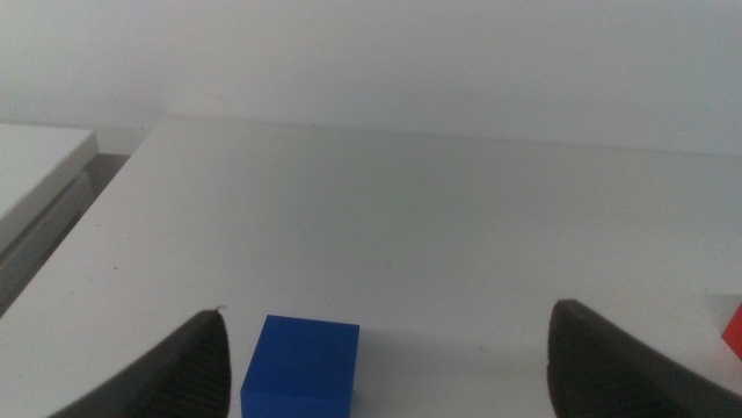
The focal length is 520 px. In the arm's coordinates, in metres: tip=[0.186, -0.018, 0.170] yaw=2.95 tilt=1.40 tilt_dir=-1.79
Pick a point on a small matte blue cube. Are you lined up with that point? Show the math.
Small matte blue cube: pixel (303, 366)
Where the gripper would land, going straight down: below the image
Error right in the image ≈ -0.025 m
Error up in the image ≈ 0.094 m
Image right, in the arm's axes = (cos(yaw), sin(yaw)) = (cos(2.95), sin(2.95)) = (-0.982, 0.190)
Image up, in the arm's axes = (-sin(yaw), cos(yaw)) = (-0.190, -0.982)
Move = error right × image right + error up × image up = -0.025 × (-0.982, 0.190) + 0.094 × (-0.190, -0.982) = (0.007, -0.097) m
Goal = tip + move = (0.186, -0.018) + (0.007, -0.097) = (0.193, -0.115) m
Length of the move = √(0.007² + (-0.097)²) = 0.097 m
Lined up (within 0.02 m)? 0.097 ≥ 0.02, so no
